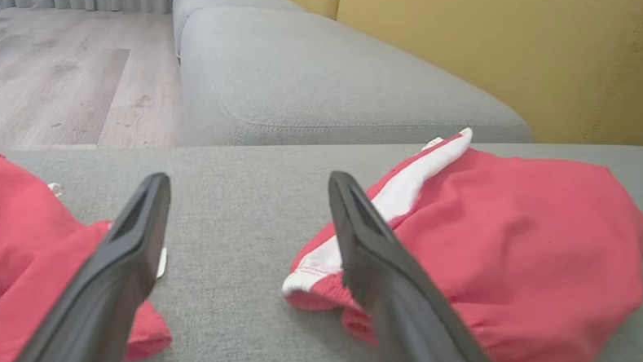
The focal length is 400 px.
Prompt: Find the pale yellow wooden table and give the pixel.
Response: The camera can't see the pale yellow wooden table from here.

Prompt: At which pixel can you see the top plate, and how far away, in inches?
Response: I can't see the top plate here.

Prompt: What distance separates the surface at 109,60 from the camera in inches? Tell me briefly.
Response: The camera depth at the surface at 109,60 is 69.5 inches.

